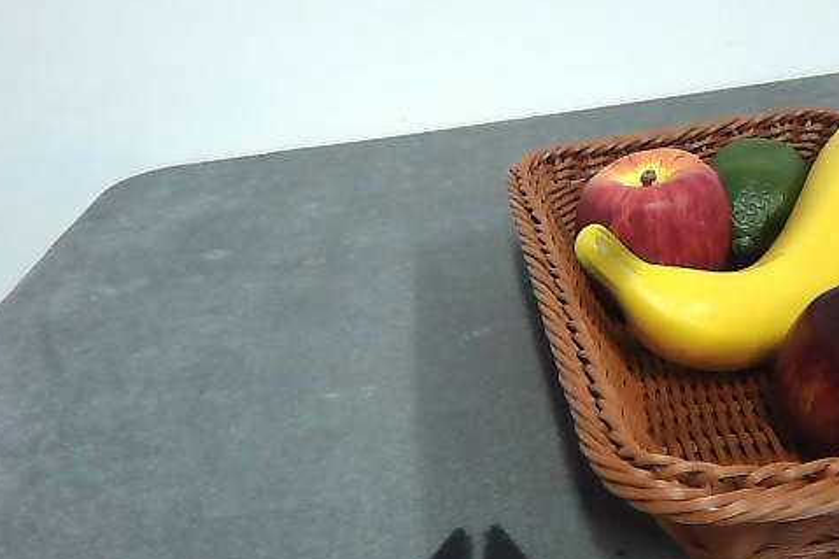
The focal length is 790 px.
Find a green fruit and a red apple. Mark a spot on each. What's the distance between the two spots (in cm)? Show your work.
Green fruit: pixel (764, 170), depth: about 38.3 cm
Red apple: pixel (662, 200), depth: about 33.6 cm
Difference across the image: about 6.4 cm
Depth difference = 38.3 - 33.6 = 4.7 cm
Straight-line distance = sqrt(difference across the image^2 + depth difference^2) = sqrt(6.4^2 + 4.7^2) = 7.9 cm
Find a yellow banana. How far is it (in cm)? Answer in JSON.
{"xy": [705, 319], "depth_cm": 30.0}
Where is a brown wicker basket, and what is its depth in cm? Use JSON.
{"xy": [678, 438], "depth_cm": 30.3}
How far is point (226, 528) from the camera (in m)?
0.30
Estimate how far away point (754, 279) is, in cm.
31.3
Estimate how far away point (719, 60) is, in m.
0.69
